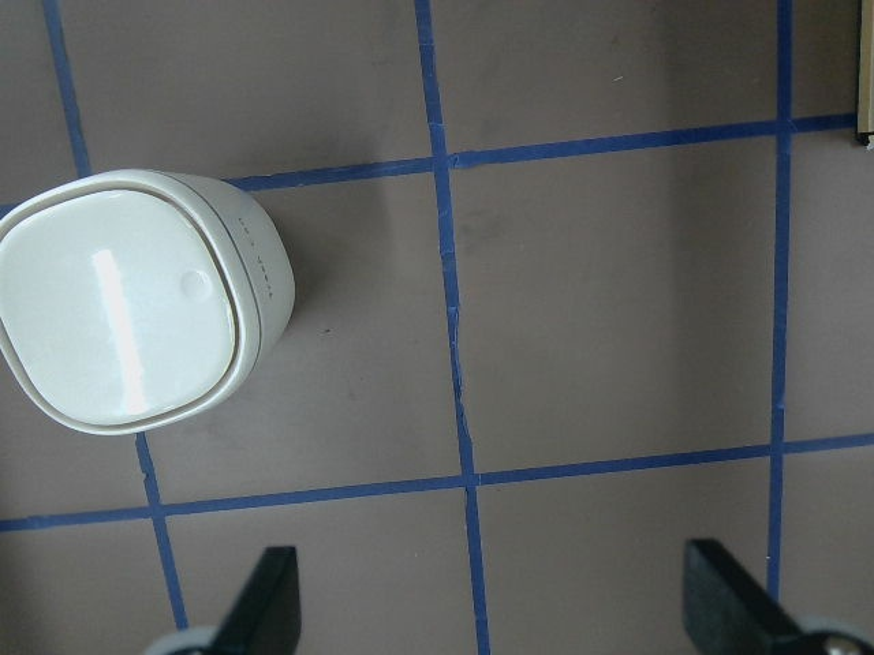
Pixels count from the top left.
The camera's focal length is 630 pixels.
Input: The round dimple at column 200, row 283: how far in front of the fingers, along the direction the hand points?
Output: Estimated 6 inches.
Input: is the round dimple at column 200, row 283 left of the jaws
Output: yes
